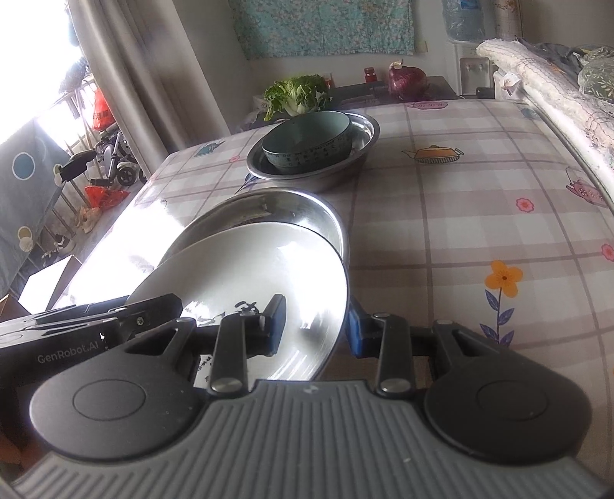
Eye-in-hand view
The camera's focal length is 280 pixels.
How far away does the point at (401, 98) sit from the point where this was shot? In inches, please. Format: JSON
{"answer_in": 22.6}
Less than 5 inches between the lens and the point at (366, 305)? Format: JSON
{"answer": false}
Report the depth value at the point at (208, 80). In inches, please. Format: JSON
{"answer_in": 59.4}
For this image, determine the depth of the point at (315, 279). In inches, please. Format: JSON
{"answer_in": 6.2}
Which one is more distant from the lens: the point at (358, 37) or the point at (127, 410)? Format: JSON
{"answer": "point at (358, 37)"}
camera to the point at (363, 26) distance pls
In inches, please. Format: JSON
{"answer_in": 61.5}
